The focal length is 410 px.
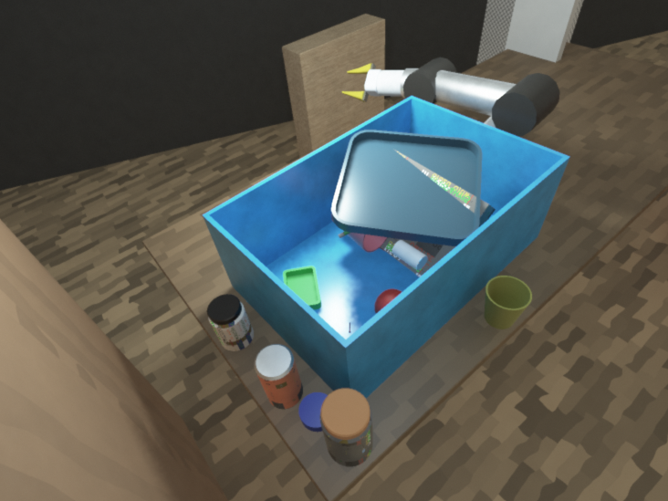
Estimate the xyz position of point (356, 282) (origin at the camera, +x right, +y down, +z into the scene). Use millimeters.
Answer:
(50, 71, 918)

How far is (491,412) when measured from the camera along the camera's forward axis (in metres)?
1.557

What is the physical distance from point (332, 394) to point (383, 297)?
9.92 inches

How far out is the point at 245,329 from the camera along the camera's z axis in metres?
0.793

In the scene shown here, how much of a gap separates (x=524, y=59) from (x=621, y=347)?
121.7 cm

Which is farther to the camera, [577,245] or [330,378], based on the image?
[577,245]

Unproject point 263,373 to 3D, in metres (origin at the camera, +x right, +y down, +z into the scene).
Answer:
(-0.113, 0.197, 0.652)

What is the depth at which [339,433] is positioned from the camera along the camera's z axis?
56.6 centimetres

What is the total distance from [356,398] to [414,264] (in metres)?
0.318

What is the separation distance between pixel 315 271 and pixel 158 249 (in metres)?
0.429

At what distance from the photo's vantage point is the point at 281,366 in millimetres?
659

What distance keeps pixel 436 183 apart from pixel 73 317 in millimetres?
854

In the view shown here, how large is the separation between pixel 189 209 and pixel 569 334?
214.3 centimetres

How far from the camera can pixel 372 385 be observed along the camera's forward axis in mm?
724

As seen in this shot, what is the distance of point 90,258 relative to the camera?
2308 millimetres

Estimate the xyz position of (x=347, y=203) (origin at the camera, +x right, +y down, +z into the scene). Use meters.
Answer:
(0.026, -0.094, 0.834)

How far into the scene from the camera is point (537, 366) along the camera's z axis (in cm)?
167.1

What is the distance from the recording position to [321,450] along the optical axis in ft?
2.234

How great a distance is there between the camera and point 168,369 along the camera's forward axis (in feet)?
5.863
